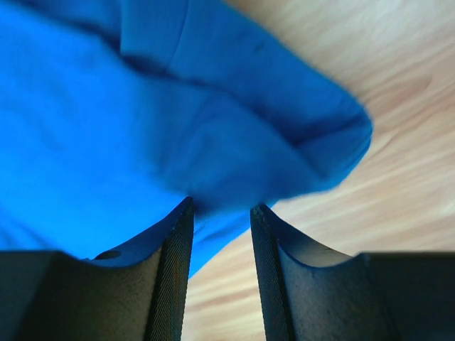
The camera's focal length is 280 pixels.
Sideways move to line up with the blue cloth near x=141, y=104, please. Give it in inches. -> Probably 1.3 inches to the left.
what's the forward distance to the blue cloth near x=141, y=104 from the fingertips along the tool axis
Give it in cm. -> 1.4 centimeters forward.
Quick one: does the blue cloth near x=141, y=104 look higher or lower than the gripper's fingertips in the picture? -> The blue cloth near x=141, y=104 is higher in the picture.
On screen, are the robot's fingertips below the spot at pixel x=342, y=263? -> No.
